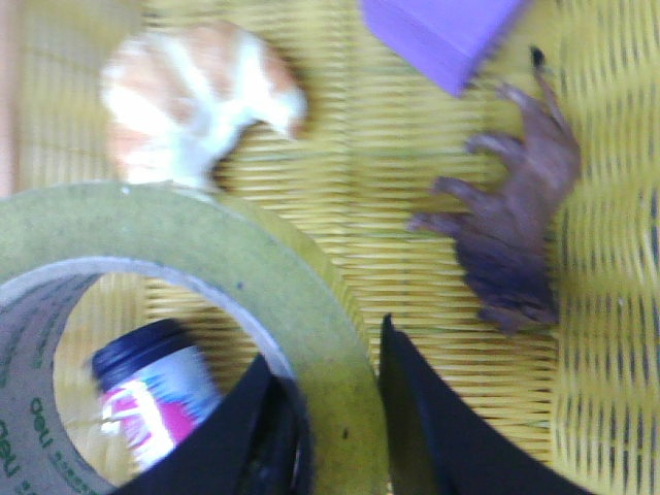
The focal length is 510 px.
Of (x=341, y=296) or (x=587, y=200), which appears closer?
(x=341, y=296)

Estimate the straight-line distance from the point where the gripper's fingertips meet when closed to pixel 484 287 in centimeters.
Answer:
13.5

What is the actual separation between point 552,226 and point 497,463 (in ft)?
0.688

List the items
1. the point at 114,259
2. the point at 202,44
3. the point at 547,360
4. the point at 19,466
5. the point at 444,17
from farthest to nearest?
the point at 547,360
the point at 202,44
the point at 444,17
the point at 19,466
the point at 114,259

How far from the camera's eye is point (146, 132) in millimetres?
231

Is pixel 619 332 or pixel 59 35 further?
pixel 59 35

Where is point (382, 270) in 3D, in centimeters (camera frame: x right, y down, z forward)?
(2.9, 1.8, 26.2)

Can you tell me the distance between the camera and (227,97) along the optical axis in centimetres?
23.6

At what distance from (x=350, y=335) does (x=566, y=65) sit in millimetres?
214

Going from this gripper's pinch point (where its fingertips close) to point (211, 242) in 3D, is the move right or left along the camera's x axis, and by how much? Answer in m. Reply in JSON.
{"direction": "left", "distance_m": 0.024}

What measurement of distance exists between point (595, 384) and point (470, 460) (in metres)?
0.189

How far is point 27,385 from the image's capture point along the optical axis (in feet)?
0.399

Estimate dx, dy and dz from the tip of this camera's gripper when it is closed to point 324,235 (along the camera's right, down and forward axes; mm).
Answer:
(-4, -32, 149)

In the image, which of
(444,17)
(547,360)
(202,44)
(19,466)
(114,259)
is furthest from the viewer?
(547,360)

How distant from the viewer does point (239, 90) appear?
23.5 cm

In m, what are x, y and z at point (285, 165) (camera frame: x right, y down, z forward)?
(-0.022, -0.038, 0.272)

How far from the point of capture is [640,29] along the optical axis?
211mm

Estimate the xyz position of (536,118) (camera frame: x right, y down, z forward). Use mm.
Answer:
(96, -54, 233)

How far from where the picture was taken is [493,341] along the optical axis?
10.02 inches

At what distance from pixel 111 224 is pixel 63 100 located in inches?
7.41

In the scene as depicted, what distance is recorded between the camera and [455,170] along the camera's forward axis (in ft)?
0.858

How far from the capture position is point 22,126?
0.232m

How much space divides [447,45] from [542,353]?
0.152 m

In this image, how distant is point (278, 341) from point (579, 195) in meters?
0.199

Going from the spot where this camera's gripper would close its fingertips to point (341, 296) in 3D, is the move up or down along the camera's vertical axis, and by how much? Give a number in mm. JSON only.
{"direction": "up", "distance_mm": 19}

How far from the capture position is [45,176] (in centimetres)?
24.0

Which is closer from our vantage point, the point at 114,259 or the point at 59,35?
the point at 114,259
